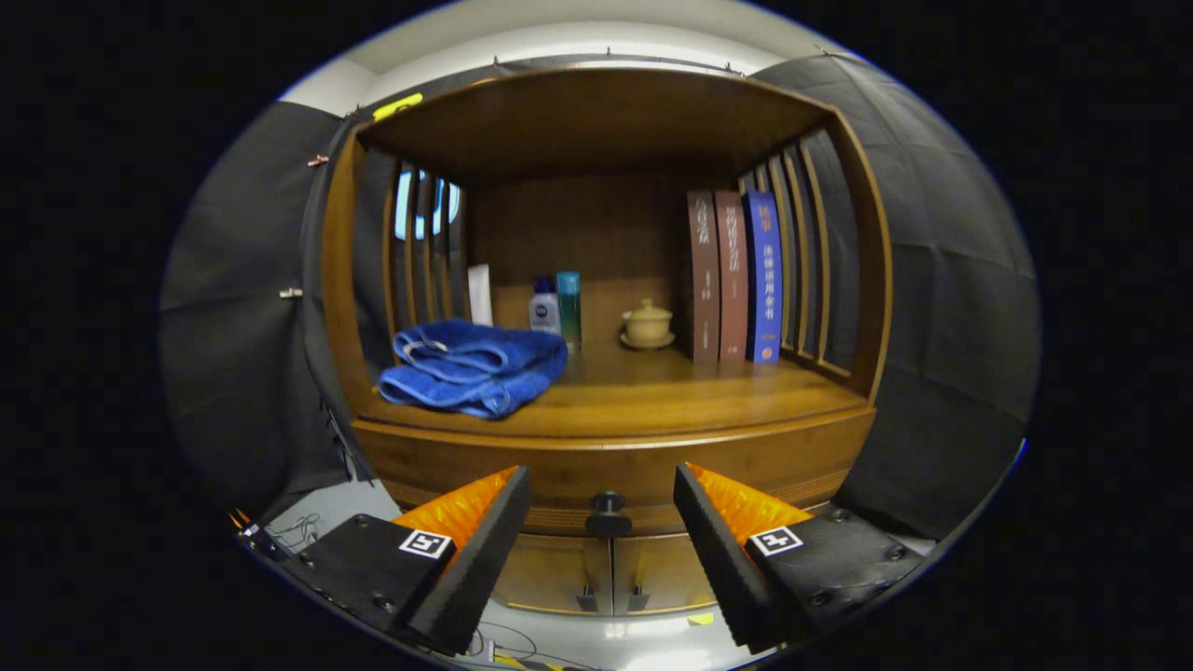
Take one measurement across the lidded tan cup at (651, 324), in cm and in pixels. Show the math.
True size ~ 7.3 cm
Opposite edges: (623, 324), (669, 324)
Size in pixels = 669 - 623 = 46 px
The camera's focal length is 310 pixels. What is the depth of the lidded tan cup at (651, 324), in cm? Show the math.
Depth = focal length * true size / size in pixels = 310 * 7.3 / 46 = 49.2 cm
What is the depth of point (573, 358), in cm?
45.9
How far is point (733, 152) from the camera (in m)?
0.353
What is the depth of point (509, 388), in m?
0.273
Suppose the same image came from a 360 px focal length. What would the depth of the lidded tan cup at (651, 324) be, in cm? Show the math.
Depth = focal length * true size / size in pixels = 360 * 7.3 / 46 = 57.1 cm
